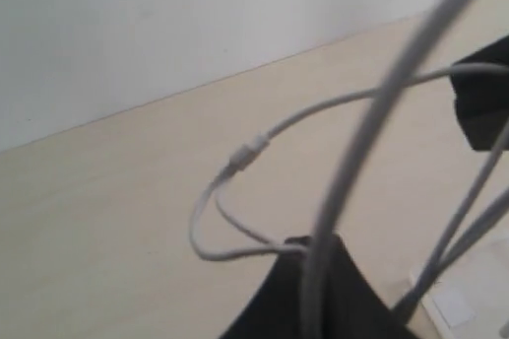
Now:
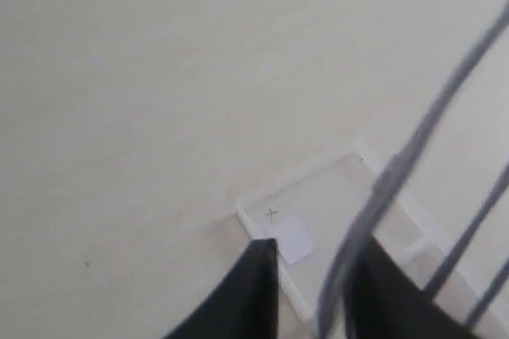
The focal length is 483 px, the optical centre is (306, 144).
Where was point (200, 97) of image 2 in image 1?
[380, 182]
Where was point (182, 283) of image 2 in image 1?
hidden
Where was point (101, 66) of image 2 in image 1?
[309, 153]
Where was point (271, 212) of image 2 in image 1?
[436, 282]
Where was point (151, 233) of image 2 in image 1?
hidden
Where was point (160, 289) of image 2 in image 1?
hidden
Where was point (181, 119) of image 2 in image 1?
[366, 199]
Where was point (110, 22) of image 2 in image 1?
[314, 119]
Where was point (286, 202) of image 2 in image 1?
[448, 275]
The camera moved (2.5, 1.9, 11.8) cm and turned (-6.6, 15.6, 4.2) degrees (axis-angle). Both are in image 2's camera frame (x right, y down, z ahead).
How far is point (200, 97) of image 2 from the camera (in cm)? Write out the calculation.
In image 1: (380, 182)
Lens distortion: small
With the camera's turn undone = (380, 182) rotated by (6.6, -15.6, -4.2) degrees = (248, 125)
Shift in x = 248 − 200 = 48 px
Pixels from centre = 248 − 306 = -58 px
Depth = (focal length × move right − pixels from centre × move ahead) / shift = (483 × 2.5 − (-58) × 11.8) / 48 = (1207.5 − (-684.4)) / 48 = 1891.9 / 48 = 39.4 cm
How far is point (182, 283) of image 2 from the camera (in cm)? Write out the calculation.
In image 1: hidden, so can't triangulate
Estimated depth ≈ 30.5 cm
